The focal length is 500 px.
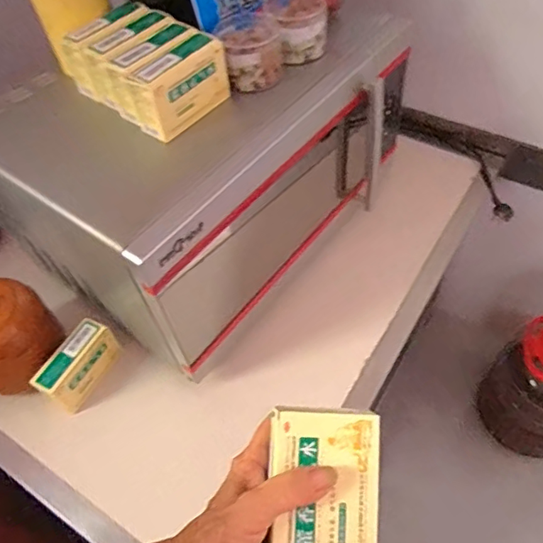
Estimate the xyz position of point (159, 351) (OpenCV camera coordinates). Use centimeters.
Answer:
(-15.1, 10.8, 69.3)

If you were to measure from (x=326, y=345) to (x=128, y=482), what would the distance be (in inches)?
12.37

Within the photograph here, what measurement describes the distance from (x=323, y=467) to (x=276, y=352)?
1.265 ft

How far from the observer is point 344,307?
740mm

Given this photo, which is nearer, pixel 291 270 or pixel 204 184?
pixel 204 184

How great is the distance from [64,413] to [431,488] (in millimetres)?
965

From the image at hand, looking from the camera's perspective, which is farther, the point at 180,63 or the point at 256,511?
the point at 180,63

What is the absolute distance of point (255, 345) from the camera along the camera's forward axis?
0.719 meters

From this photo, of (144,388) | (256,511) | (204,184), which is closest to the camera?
(256,511)

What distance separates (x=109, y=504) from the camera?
2.127 ft

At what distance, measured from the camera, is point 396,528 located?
1.278m

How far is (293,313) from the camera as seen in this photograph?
0.741 meters

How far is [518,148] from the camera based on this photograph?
87.9cm

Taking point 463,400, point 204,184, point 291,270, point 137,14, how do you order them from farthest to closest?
1. point 463,400
2. point 291,270
3. point 137,14
4. point 204,184

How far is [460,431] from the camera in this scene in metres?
1.232

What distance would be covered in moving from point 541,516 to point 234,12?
4.155 feet

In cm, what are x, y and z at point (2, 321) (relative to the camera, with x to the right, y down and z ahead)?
(-32.5, 6.0, 62.7)

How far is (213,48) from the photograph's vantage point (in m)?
0.544

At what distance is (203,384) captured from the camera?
0.694m

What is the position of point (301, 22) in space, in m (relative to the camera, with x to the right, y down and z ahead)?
(0.036, -0.294, 0.592)

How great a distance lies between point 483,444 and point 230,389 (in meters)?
0.812

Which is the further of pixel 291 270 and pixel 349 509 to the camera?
pixel 291 270

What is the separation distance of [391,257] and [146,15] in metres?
0.473
